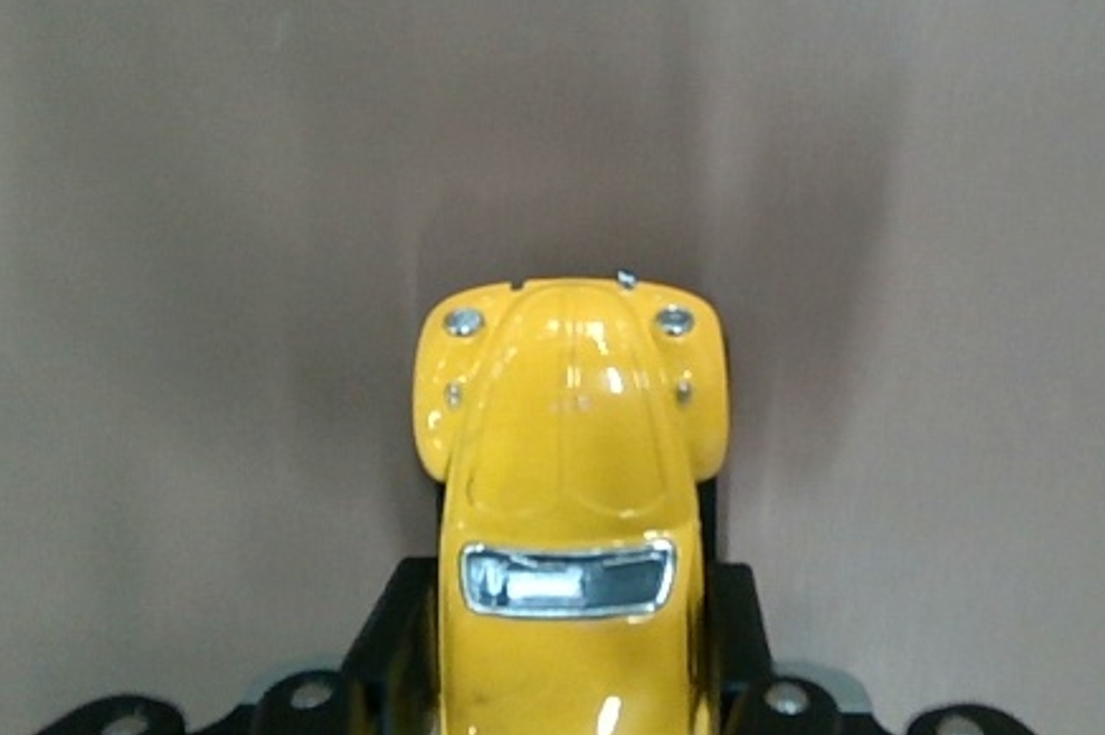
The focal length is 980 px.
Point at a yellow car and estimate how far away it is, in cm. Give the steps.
Location: (568, 396)
Opposite edges: (442, 568), (703, 568)
Apparent span = 703 - 442 = 261 px
Real span ≈ 3.7 cm
Depth = focal length * real span / apparent span = 980 * 3.7 / 261 = 13.9 cm
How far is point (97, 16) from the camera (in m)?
0.151
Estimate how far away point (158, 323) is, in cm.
15.9
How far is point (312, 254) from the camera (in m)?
0.157
